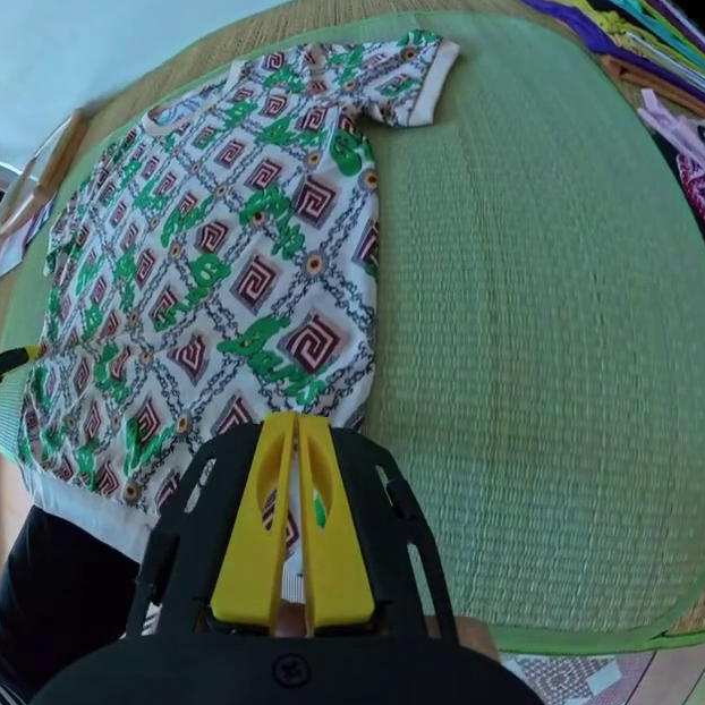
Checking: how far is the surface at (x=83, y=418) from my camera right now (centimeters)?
Roughly 29.8 centimeters from the viewpoint.
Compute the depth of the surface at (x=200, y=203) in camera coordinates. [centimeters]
The depth is 33.4 centimeters.
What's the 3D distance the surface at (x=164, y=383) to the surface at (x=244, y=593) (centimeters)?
Somewhere around 26.8 centimeters.
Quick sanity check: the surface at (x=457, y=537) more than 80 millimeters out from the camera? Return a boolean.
True
